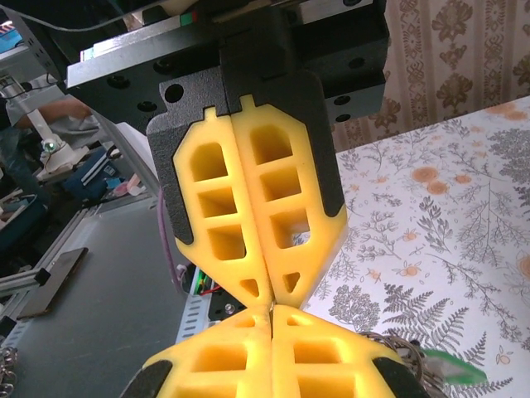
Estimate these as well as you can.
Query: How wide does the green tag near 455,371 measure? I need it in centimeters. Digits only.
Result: 2.5
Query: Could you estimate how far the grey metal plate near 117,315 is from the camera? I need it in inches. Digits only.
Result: 20.8
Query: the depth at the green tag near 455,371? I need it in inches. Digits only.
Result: 11.9
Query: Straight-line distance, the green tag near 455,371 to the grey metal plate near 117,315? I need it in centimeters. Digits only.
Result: 48.4
